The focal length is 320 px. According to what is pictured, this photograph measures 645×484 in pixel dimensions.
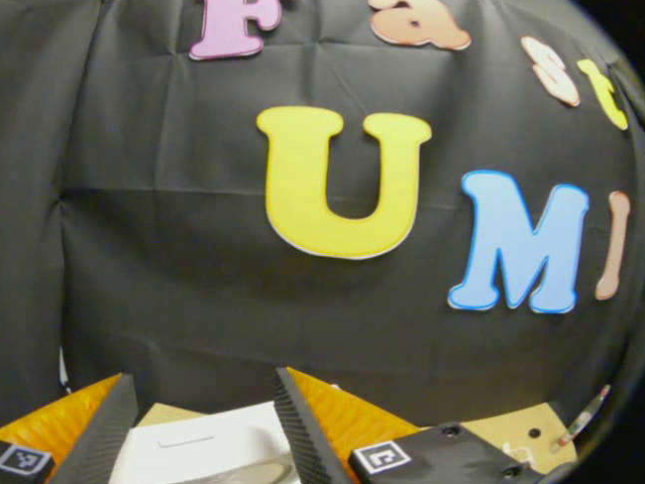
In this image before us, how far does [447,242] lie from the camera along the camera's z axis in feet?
2.05

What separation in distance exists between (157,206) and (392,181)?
48.4 centimetres

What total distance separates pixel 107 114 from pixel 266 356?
2.419 ft

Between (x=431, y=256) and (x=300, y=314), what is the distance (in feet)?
0.98

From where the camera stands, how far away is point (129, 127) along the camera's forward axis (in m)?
0.57

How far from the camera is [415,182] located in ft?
1.99

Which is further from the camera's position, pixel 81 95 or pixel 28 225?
pixel 81 95

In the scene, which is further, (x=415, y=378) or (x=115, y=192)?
(x=415, y=378)

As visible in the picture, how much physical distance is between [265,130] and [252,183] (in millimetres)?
126

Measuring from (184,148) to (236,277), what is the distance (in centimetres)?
32.3

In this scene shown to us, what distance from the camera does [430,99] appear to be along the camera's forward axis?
596mm

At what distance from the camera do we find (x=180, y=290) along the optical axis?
61.5 cm

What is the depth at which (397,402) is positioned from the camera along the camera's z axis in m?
0.68

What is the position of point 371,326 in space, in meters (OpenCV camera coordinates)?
(0.112, 0.196, 0.646)

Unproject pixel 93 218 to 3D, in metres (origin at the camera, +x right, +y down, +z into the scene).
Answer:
(-0.511, -0.064, 0.580)

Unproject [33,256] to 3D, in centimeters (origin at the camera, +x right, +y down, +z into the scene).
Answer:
(-62.5, 3.7, 48.2)

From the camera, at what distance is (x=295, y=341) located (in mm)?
645

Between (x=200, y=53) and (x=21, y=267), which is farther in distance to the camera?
(x=200, y=53)

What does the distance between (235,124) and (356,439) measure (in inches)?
24.87

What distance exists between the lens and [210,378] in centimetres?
64.2

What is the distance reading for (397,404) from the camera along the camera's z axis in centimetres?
67.9
